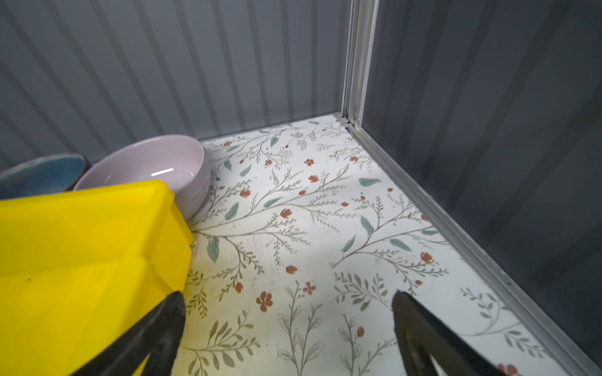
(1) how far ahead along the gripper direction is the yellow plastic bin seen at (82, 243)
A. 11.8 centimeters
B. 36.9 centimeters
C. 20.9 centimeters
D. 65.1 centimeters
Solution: A. 11.8 centimeters
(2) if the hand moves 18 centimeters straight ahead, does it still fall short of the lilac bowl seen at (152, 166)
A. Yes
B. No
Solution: A. Yes
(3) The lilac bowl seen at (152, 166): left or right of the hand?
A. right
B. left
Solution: B. left
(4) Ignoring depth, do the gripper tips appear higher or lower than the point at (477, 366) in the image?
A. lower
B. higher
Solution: B. higher
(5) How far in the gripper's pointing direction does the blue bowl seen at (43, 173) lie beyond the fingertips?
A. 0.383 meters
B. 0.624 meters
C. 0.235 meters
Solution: C. 0.235 meters
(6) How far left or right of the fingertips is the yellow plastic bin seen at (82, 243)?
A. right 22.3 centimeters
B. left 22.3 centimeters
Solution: B. left 22.3 centimeters
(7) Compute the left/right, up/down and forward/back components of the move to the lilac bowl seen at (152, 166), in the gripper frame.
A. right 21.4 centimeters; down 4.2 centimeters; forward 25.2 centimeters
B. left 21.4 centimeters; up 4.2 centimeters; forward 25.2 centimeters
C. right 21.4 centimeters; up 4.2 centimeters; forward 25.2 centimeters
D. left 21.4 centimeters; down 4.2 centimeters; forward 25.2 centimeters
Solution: D. left 21.4 centimeters; down 4.2 centimeters; forward 25.2 centimeters
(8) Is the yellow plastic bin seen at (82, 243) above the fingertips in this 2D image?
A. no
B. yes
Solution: B. yes
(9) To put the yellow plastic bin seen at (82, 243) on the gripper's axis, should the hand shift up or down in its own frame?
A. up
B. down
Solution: B. down
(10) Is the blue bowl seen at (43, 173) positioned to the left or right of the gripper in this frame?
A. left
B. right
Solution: A. left
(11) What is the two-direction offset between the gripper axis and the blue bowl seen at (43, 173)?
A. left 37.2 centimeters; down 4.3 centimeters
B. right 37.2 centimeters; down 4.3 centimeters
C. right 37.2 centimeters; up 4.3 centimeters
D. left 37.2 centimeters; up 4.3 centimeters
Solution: A. left 37.2 centimeters; down 4.3 centimeters
